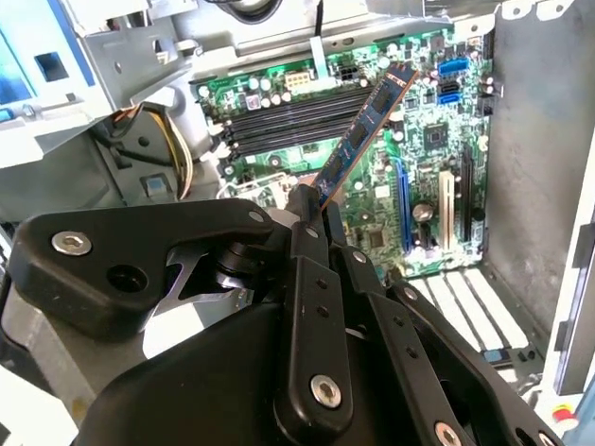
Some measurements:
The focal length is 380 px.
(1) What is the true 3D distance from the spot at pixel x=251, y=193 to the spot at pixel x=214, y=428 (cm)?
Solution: ~30.2 cm
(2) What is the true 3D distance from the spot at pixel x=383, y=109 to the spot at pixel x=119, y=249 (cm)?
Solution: ~10.3 cm
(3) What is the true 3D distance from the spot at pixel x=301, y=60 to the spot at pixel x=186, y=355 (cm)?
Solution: ~28.3 cm
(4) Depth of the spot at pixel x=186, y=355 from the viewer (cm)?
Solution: 6.5 cm, roughly.
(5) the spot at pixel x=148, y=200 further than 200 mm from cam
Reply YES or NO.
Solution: YES
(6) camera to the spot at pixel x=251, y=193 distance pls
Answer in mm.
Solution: That's 351 mm.
